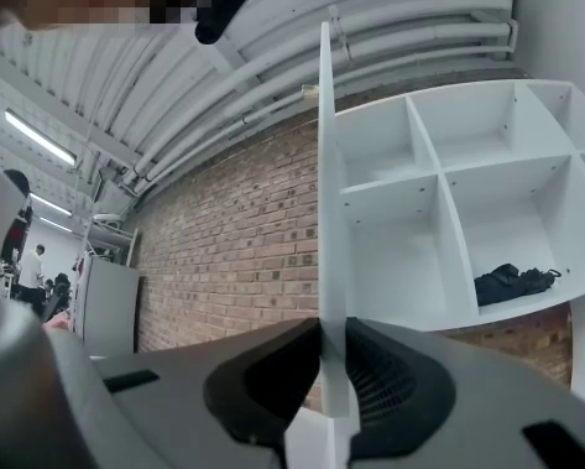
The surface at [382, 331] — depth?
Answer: 81 millimetres.
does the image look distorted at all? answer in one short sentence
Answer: yes, straight lines look curved, like it was shot with a wide-angle or fisheye lens.
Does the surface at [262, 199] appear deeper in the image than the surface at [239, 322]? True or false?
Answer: True.
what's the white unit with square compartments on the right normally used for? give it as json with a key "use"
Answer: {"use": "storing or displaying things"}
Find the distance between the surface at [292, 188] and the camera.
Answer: 971 millimetres.
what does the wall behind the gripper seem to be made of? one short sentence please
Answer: it seems to be made of bricks.
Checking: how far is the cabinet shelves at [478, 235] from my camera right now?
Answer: 397 millimetres.
